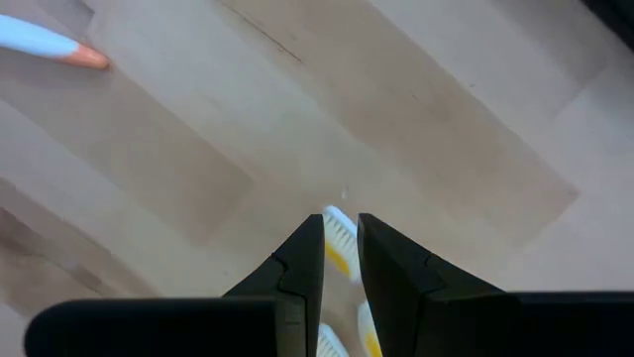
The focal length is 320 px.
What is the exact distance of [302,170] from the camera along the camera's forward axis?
0.484 feet

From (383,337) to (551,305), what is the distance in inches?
2.18

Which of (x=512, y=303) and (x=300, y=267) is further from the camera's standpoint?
(x=300, y=267)

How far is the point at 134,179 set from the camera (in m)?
0.150

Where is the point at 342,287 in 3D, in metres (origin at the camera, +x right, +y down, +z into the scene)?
(0.013, 0.054, 0.156)

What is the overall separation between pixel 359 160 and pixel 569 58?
0.324 ft

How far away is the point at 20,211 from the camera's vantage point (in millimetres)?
154

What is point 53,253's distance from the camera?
0.157 m

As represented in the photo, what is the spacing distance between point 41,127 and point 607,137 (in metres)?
0.255

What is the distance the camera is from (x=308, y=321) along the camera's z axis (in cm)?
6.2

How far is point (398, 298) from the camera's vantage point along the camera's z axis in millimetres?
72

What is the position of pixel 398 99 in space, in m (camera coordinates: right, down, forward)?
(0.037, -0.033, 0.141)

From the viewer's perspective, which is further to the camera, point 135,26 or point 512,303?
point 135,26

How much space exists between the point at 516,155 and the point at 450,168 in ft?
0.098

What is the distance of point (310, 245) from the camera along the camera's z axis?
8.0cm

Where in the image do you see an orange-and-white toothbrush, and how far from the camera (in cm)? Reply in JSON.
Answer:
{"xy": [338, 241], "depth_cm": 14.2}

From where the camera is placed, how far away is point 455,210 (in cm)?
14.8

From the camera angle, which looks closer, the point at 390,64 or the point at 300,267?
the point at 300,267
